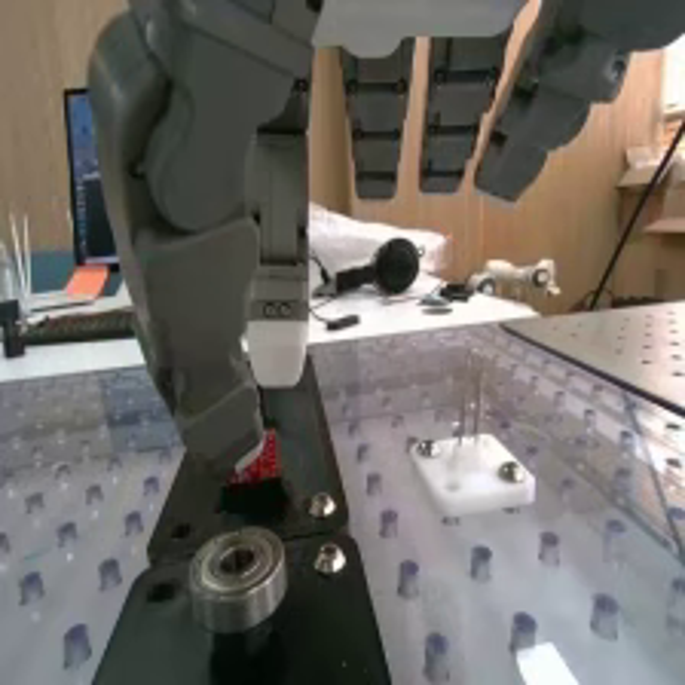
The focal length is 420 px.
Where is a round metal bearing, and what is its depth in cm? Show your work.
Location: (240, 579)
Opposite edges: (191, 581), (285, 581)
Size in pixels = 285 − 191 = 94 px
Physical size ≈ 2.2 cm
Depth = focal length × physical size ÷ size in pixels = 420 × 2.2 ÷ 94 = 9.8 cm
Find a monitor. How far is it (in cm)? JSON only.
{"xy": [93, 240], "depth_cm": 95.3}
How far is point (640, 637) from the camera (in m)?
0.107
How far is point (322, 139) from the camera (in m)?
2.576
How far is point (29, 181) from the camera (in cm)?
240.1
